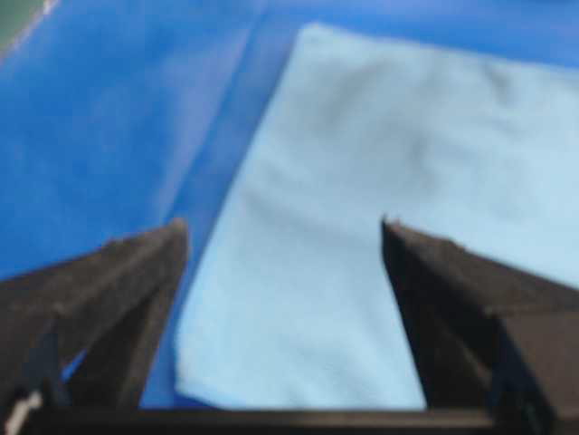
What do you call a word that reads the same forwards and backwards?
It's called a palindrome, and "level" is one example.
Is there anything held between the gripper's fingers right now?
Nothing clearly gripped
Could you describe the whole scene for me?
A pale blue piece of cloth lies spread out on a darker blue surface that looks a little wrinkled. Two dark gripper fingers reach in from the lower left and lower right. The picture is rather blurry, so fine details are hard to make out.
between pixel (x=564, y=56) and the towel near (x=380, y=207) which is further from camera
pixel (x=564, y=56)
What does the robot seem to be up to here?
It seems to be handling or folding a piece of cloth, though the exact step isn't clear.
